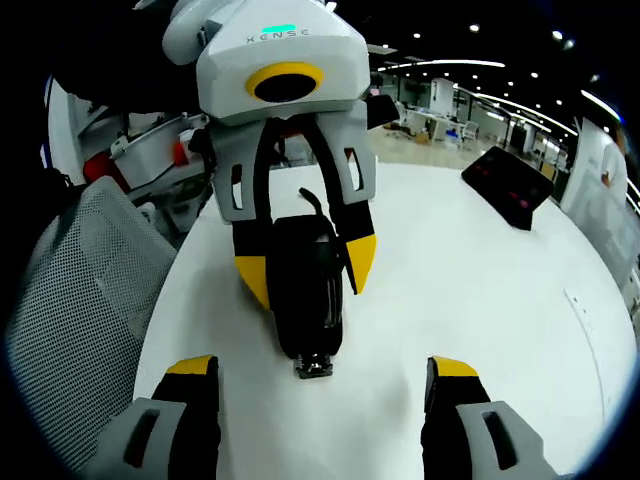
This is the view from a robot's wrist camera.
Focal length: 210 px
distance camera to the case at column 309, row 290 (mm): 119
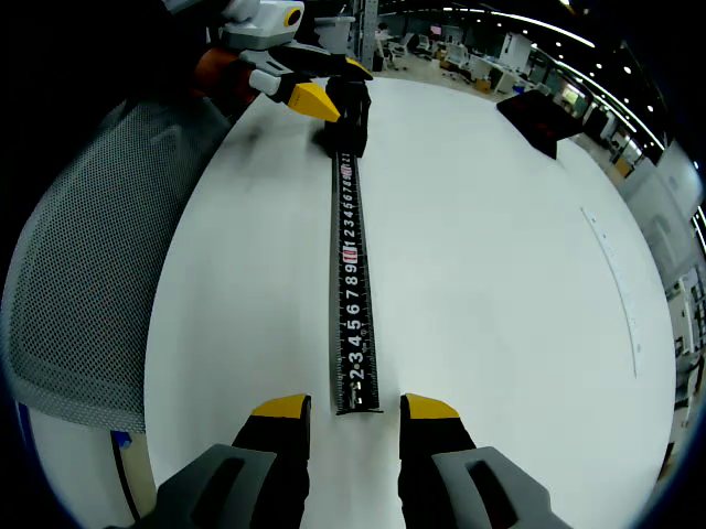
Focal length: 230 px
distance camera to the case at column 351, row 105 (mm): 188
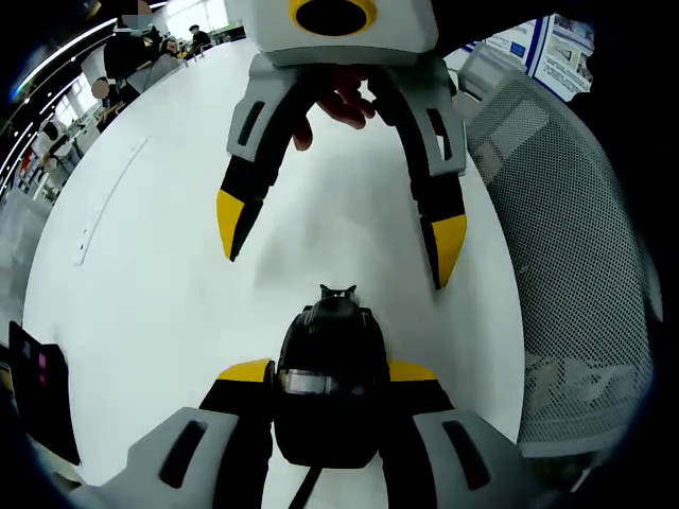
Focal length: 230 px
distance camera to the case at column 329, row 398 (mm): 70
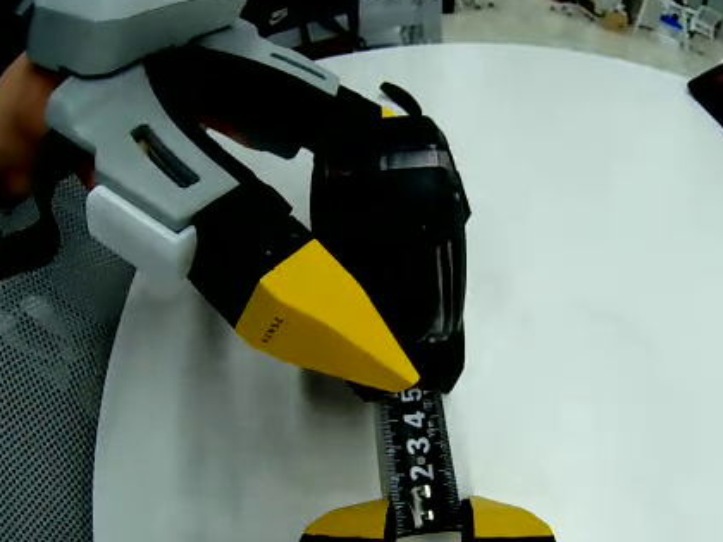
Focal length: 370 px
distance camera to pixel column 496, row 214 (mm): 192
